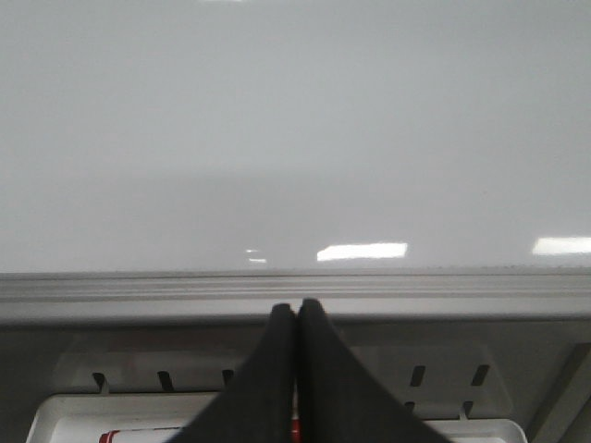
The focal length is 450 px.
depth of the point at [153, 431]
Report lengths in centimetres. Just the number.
28.6
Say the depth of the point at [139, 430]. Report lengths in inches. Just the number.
11.3
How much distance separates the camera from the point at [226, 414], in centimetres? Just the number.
6.8
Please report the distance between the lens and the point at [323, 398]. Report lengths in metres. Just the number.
0.073
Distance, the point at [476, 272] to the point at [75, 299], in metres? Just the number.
0.168
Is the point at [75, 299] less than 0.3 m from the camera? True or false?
True.
